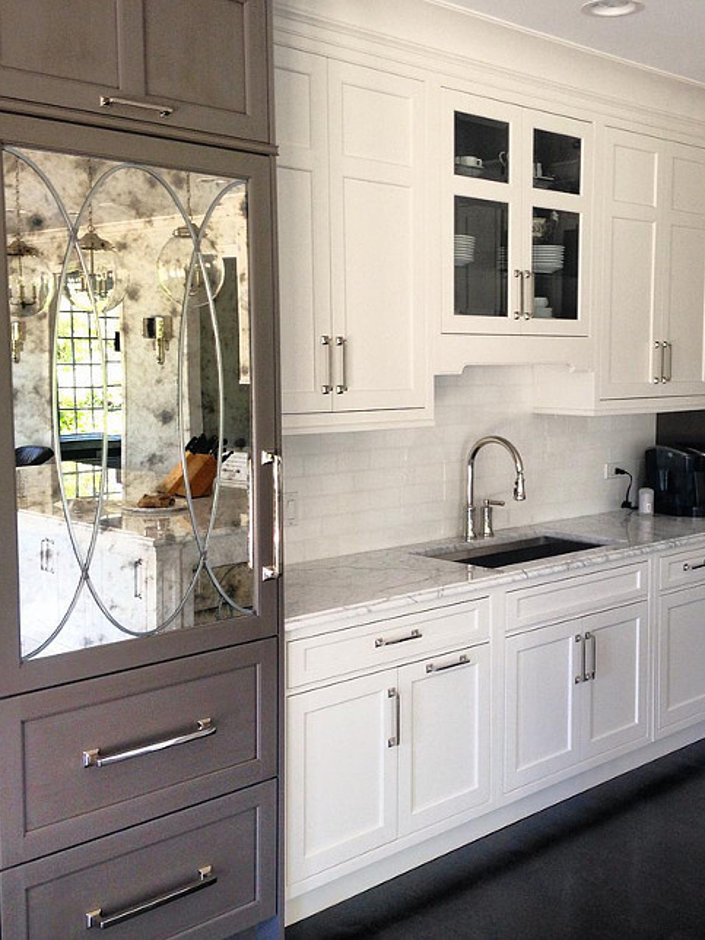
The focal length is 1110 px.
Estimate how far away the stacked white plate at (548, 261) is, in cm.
395.5
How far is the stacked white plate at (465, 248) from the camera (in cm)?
364.6
